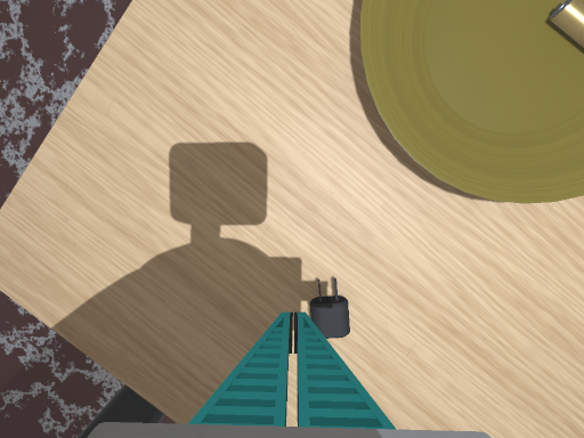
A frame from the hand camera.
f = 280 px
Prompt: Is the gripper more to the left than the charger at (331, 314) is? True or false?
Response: True.

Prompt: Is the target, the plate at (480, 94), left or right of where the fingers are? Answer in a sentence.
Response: For the plate at (480, 94), it's right.

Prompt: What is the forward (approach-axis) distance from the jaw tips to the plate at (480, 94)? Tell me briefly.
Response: About 3.7 inches, forward only.

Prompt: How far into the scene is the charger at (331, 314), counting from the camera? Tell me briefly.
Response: Approximately 8.4 inches.

